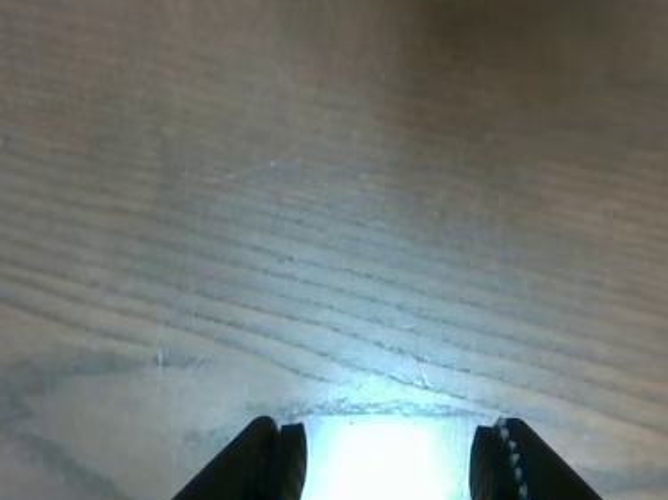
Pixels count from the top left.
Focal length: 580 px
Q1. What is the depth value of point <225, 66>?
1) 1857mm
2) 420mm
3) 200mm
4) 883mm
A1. 3)

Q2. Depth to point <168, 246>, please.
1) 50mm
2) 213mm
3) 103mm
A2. 2)

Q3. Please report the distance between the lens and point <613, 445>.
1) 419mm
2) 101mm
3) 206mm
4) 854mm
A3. 3)

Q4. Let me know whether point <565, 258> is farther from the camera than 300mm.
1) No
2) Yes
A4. 1)

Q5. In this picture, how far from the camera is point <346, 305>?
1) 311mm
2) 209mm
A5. 2)

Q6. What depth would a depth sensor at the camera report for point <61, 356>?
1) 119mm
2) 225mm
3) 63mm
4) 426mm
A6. 2)

